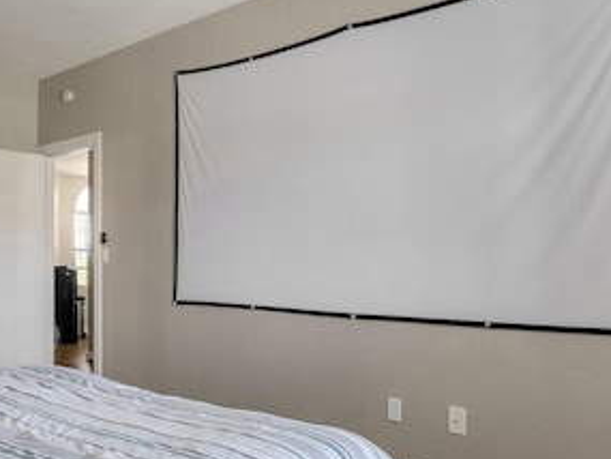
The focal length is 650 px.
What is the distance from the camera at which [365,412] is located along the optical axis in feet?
11.1

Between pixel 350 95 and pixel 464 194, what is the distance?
2.60 feet

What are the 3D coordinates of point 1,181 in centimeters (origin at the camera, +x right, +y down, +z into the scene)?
(-240, -39, 475)

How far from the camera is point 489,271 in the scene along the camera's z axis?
305 centimetres

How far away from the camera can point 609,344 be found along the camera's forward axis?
2.80 m

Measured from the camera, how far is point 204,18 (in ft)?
13.5

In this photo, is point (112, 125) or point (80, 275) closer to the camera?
point (112, 125)

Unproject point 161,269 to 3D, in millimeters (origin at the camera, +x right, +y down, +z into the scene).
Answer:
(-990, 271, 4294)

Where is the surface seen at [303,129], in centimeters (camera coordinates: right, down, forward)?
(-4, -54, 362)

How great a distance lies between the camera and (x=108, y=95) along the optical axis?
4.68 m

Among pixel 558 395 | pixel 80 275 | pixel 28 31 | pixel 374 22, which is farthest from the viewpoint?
pixel 80 275

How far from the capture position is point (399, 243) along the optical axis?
3.28m

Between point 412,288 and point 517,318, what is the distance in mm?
476

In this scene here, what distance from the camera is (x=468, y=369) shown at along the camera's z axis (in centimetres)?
310

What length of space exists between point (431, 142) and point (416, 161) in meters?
0.11

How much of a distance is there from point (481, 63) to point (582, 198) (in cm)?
74

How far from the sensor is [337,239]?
11.4 ft

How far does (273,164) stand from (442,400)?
5.01 ft

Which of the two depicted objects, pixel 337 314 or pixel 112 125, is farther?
pixel 112 125

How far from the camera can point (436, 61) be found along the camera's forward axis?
3230 millimetres

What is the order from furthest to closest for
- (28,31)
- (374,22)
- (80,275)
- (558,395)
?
(80,275)
(28,31)
(374,22)
(558,395)

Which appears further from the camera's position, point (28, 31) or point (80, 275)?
point (80, 275)

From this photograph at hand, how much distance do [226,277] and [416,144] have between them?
1378 mm
